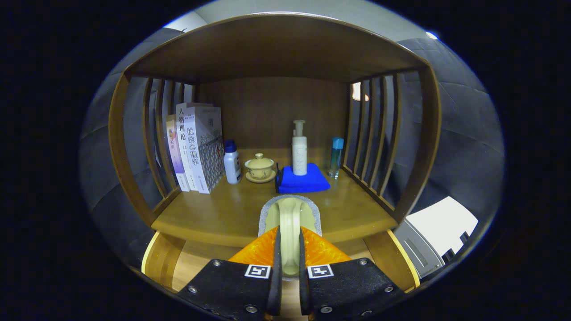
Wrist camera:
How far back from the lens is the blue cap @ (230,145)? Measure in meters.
It's roughly 0.350 m from the lens.

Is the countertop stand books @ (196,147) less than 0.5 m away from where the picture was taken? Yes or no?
Yes

